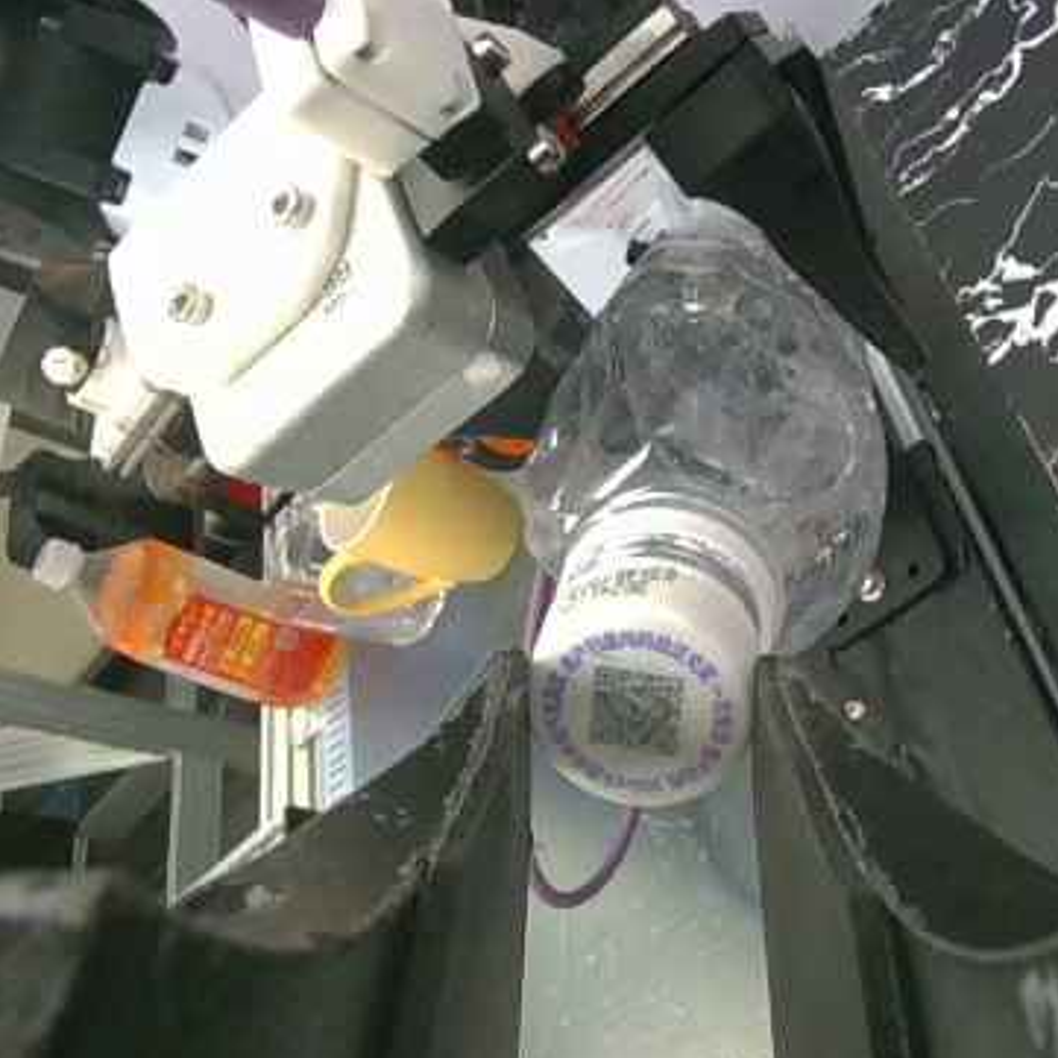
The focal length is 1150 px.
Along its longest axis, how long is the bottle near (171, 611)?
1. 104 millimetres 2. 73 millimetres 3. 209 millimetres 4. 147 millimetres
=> 3
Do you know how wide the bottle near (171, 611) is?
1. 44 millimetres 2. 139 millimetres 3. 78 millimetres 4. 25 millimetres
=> 3
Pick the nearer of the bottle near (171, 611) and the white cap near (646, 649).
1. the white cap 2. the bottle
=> 1
